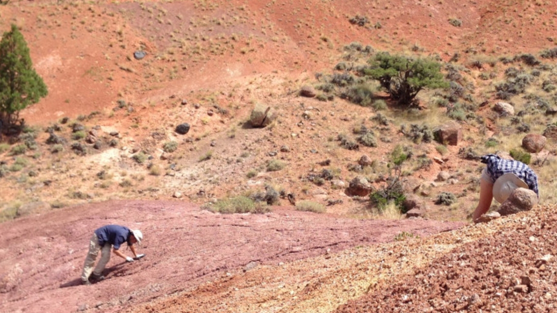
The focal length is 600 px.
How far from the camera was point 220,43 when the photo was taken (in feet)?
101

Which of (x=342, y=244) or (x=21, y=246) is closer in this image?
(x=342, y=244)

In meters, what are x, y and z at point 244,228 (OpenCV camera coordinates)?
(-0.66, 1.43, 12.07)

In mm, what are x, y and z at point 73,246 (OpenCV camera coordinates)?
(-4350, 1919, 13232)

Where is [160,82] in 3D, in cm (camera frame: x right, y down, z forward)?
(-533, -340, 2776)

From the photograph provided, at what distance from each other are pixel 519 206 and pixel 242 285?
3.93 m

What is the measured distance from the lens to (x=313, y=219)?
12.6 metres

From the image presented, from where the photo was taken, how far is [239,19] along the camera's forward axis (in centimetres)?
3334

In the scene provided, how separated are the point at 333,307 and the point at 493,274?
5.53 ft

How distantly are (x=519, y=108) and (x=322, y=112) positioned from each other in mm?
8163

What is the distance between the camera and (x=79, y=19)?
30496 mm

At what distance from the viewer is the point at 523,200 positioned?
7.63 metres

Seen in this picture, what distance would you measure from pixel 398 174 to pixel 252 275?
10520 mm

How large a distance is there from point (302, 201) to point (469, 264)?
1128cm

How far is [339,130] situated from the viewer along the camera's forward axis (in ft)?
73.8

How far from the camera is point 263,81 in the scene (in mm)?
27666

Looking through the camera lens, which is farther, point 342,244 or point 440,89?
point 440,89

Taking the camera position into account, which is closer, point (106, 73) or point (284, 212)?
point (284, 212)

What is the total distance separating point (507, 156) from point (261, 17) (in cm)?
2026

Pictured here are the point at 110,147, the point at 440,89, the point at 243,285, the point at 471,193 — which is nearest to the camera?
the point at 243,285

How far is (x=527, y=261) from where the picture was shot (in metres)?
4.92

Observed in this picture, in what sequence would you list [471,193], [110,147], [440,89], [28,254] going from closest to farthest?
[28,254], [471,193], [110,147], [440,89]

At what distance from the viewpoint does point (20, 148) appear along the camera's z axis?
2225 cm
